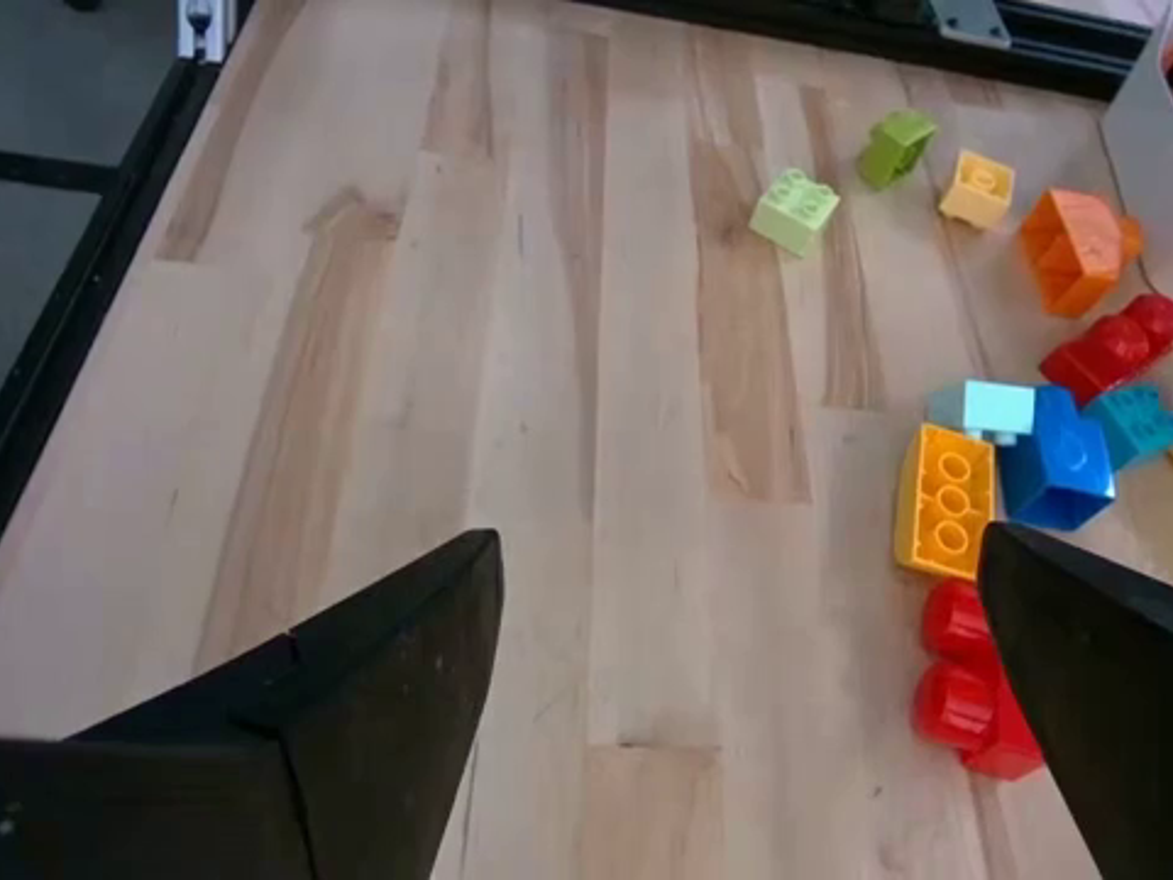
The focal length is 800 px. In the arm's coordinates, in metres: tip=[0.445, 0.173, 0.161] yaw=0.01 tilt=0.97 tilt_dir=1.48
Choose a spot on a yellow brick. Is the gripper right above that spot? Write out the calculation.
Yellow brick: pixel (973, 204)
Going straight down, the gripper lands at: (643, 804)
Gap right in the picture ≈ 0.165 m
Gap up in the picture ≈ 0.298 m
Picture right, in the arm's axes = (cos(yaw), sin(yaw)) = (cos(0.01), sin(0.01)) = (1.000, 0.010)
Picture up, in the arm's axes = (-sin(yaw), cos(yaw)) = (-0.010, 1.000)
Move = gap right × picture right + gap up × picture up = 0.165 × (1.000, 0.010) + 0.298 × (-0.010, 1.000) = (0.162, 0.300) m
Goal = tip + move = (0.445, 0.173) + (0.162, 0.300) = (0.607, 0.473) m
Length of the move = √(0.162² + 0.300²) = 0.341 m
Lined up (within 0.02 m)? 0.341 ≥ 0.02, so no
